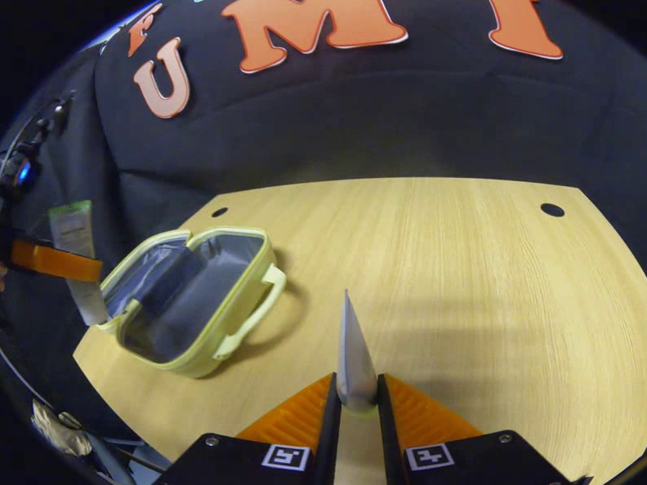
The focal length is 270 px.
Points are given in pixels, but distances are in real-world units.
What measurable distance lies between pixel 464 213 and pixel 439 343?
297mm

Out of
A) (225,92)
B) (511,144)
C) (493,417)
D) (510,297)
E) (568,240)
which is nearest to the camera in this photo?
(493,417)

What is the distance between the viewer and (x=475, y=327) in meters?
0.261

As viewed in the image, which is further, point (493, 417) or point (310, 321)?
point (310, 321)

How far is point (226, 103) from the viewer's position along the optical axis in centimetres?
53.1

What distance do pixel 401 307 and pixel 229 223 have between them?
1.602 ft

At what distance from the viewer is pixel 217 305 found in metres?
0.388

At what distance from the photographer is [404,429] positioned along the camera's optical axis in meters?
0.076

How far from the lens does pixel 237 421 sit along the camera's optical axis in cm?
23.2

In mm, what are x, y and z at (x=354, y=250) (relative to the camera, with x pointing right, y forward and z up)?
(52, 430, -14)

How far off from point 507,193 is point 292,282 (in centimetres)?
49.0

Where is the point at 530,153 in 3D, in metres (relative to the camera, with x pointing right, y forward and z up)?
(0.443, 0.415, 0.242)

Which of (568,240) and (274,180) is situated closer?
(568,240)

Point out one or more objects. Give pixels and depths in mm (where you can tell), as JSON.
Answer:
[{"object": "wooden table", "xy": [466, 293], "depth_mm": 306}, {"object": "green cap", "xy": [354, 362]}]

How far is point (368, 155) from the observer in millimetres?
576

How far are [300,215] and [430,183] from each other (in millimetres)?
304

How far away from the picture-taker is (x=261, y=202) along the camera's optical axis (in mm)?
676

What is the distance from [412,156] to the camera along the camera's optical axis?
0.542 m
